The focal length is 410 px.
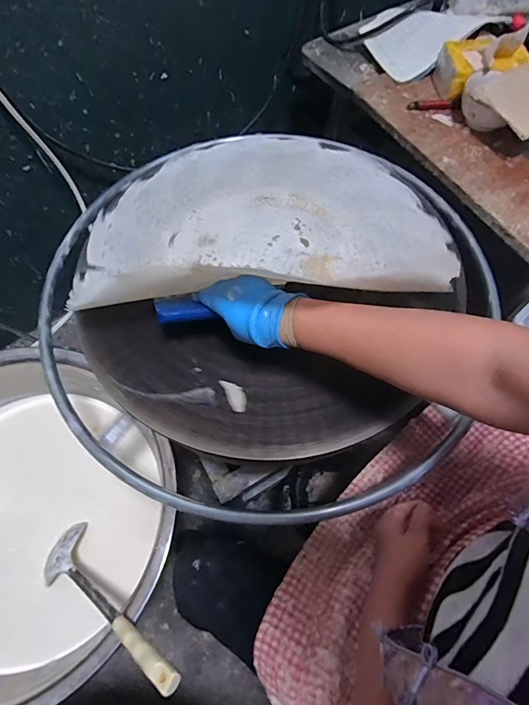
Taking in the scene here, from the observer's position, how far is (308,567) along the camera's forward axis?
533 millimetres

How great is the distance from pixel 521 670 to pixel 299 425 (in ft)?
1.036

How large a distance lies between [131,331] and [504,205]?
65.4 centimetres

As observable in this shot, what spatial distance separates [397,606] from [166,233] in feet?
1.939

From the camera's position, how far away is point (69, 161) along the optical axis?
0.887 meters

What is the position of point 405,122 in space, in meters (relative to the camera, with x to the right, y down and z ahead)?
(0.284, -0.460, 0.814)

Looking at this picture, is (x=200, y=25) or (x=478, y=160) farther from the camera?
(x=200, y=25)

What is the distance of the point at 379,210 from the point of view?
0.671m

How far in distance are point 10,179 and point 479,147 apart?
95.4 centimetres

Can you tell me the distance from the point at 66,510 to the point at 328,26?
130.0 cm

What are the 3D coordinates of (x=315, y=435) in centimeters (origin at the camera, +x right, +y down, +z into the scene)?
(6.5, 10.4, 51.1)

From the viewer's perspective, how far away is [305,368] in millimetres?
550

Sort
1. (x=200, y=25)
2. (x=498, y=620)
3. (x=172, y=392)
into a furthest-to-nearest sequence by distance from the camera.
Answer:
(x=200, y=25)
(x=172, y=392)
(x=498, y=620)

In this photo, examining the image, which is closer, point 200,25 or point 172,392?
point 172,392

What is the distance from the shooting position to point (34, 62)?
743 millimetres

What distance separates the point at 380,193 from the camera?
688 mm

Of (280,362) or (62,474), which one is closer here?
(280,362)

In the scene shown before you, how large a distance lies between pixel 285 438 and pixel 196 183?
46.4cm

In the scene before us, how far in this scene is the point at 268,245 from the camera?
646mm

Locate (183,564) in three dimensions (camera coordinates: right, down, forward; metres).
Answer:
(-0.113, 0.295, 0.566)

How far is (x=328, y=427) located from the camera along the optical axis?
1.692 ft

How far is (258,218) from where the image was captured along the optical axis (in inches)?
26.25

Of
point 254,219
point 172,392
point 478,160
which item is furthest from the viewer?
point 478,160
